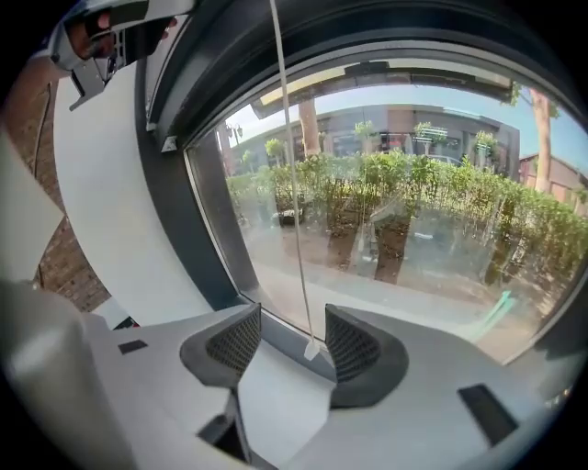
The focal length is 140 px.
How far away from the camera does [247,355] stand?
0.255 feet

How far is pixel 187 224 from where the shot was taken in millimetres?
356

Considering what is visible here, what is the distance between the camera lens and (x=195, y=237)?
0.38m

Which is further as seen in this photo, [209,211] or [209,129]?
[209,211]

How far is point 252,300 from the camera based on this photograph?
1.647 feet

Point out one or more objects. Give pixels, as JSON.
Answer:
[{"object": "thin white cord", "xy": [294, 183]}]

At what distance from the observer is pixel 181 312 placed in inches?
15.09

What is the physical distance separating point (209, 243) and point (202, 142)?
0.30m

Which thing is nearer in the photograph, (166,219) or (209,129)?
(209,129)

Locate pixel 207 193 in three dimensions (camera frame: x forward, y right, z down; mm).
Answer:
(371, -264, -133)

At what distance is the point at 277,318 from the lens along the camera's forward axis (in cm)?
43.7

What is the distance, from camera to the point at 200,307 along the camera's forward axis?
0.45m

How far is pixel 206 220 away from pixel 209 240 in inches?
2.62

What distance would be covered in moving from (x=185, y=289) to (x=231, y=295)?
0.613 ft

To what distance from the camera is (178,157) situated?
286 millimetres

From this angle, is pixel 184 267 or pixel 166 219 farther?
pixel 184 267

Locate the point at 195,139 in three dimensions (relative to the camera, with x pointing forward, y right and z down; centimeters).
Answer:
(24.2, -22.9, -22.5)

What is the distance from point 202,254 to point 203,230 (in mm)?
81
